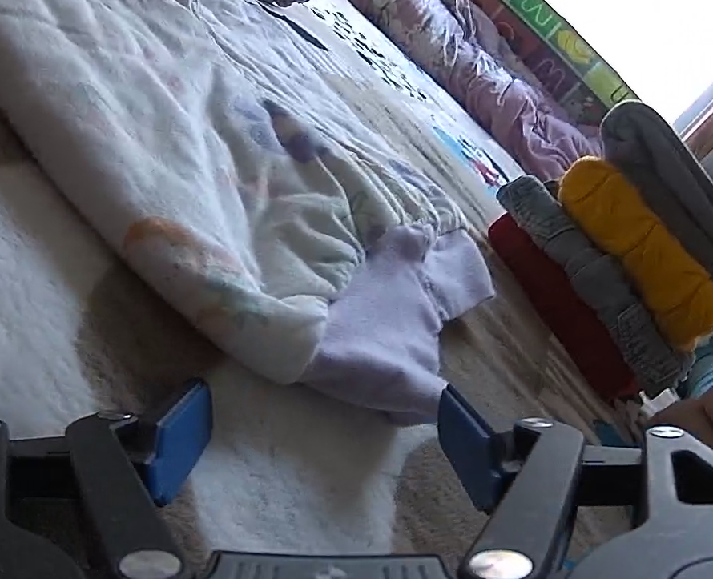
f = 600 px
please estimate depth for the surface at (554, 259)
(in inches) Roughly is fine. Depth: 19 inches.
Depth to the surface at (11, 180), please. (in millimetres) I'd say 147 millimetres.
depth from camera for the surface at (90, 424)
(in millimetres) Close to 88 millimetres.
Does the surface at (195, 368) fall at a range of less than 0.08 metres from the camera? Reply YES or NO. NO
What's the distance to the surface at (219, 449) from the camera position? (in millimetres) 142 millimetres, roughly.
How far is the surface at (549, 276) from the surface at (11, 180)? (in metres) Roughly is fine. Around 0.43 metres, point to point.
